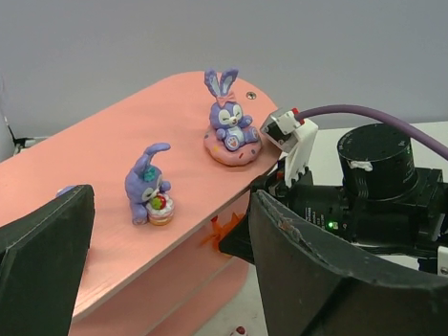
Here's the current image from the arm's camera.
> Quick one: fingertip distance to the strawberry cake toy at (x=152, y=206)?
approximately 18.8 cm
